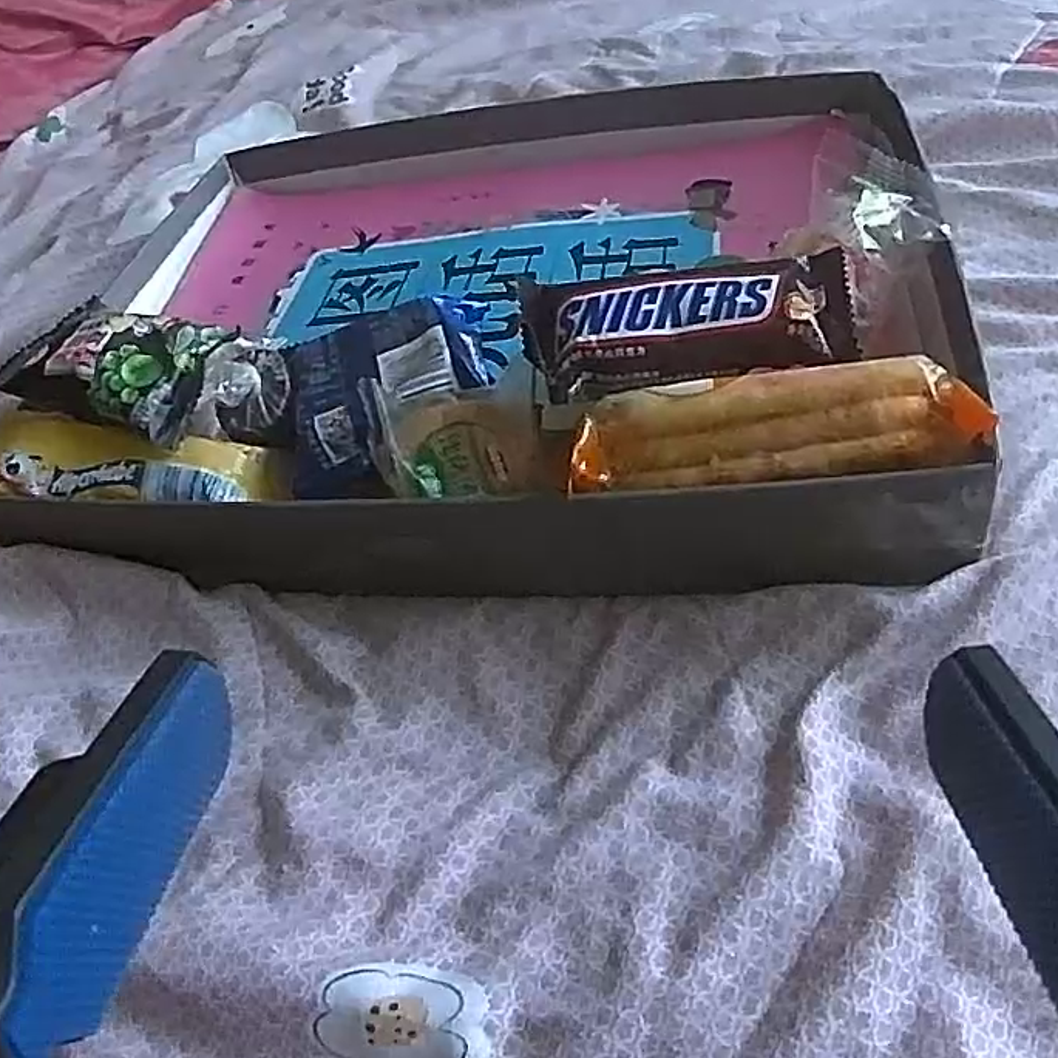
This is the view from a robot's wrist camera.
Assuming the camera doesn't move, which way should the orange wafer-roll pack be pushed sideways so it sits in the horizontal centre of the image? Left
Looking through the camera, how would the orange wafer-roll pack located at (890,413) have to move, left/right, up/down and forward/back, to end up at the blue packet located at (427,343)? 4.4 inches left, 0.7 inches up, 2.7 inches forward
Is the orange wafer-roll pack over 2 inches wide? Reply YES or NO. NO
